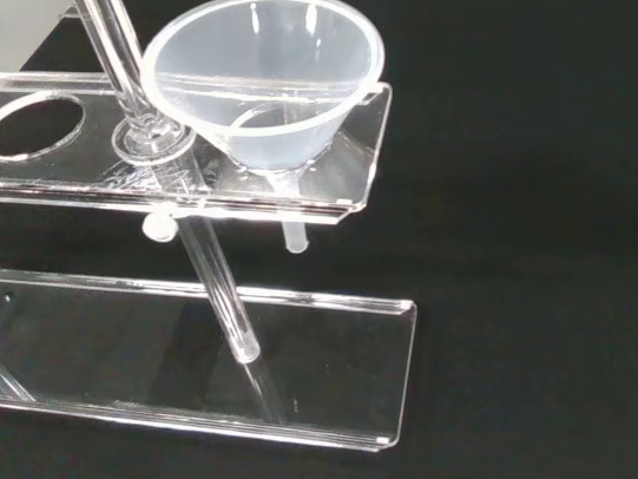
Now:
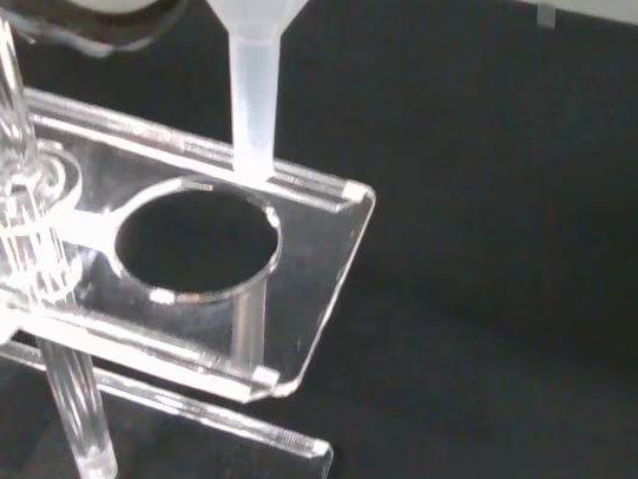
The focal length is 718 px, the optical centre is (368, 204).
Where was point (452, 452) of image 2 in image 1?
[516, 298]
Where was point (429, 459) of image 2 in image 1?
[498, 306]
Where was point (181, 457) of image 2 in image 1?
[302, 333]
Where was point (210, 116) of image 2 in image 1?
hidden
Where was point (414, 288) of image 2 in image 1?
[469, 178]
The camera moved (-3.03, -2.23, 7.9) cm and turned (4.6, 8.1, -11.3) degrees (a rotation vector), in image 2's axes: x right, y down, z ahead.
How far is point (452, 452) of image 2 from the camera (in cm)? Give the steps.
Same point in image 1: (516, 298)
Lens distortion: small
With the camera's turn undone = (516, 298) rotated by (-4.6, -8.1, 11.3) degrees = (388, 372)
Parallax in y = 372 - 452 = -80 px
Pixels from centre = 372 - 204 = 168 px
Depth = (focal length * move down - pixels from centre * move ahead) / parallax = (718 * (-2.23) - 168 * 7.9) / (-80) = (-1601.14 - 1327.2) / (-80) = -2928.34 / (-80) = 36.6 cm
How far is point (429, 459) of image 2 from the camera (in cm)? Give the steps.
Same point in image 1: (498, 306)
Lens distortion: small
With the camera's turn undone = (498, 306) rotated by (-4.6, -8.1, 11.3) degrees = (369, 377)
Parallax in y = 377 - 459 = -82 px
Pixels from centre = 377 - 204 = 173 px
Depth = (focal length * move down - pixels from centre * move ahead) / parallax = (718 * (-2.23) - 173 * 7.9) / (-82) = (-1601.14 - 1366.7) / (-82) = -2967.84 / (-82) = 36.2 cm
